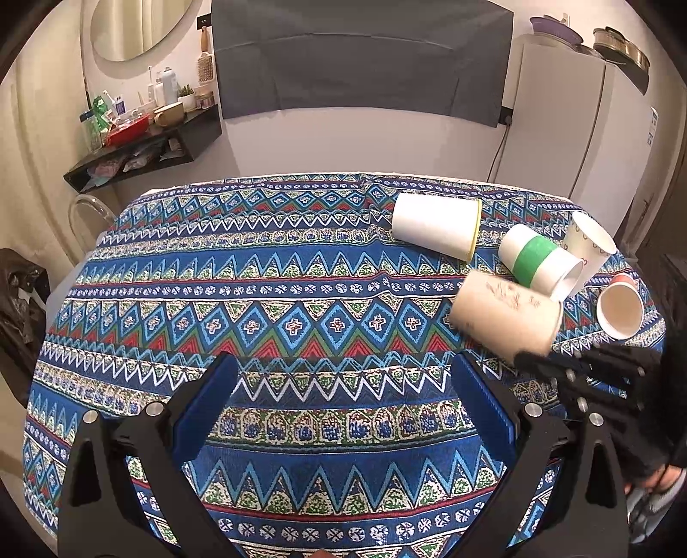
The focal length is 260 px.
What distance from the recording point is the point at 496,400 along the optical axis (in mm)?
71

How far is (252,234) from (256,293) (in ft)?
0.312

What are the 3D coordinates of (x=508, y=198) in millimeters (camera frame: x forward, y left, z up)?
(394, -299, 148)

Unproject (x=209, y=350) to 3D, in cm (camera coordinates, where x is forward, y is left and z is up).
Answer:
(19.7, 11.2, -6.0)

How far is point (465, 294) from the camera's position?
192mm

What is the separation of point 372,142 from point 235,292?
0.952 meters

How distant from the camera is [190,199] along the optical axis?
358mm

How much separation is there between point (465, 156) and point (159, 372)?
1265mm

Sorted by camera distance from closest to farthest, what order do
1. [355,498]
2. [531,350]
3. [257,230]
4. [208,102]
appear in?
[355,498] → [531,350] → [257,230] → [208,102]

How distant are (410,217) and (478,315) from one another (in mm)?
124

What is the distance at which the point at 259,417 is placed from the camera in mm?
163

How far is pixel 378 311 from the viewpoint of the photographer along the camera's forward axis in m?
0.230

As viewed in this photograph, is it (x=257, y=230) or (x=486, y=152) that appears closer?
(x=257, y=230)

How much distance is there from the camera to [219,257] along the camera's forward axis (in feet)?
0.901

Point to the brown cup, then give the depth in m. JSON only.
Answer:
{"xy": [506, 320], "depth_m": 0.168}

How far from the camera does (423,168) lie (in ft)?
3.468

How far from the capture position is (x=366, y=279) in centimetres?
25.7

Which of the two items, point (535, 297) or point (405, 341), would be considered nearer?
point (535, 297)
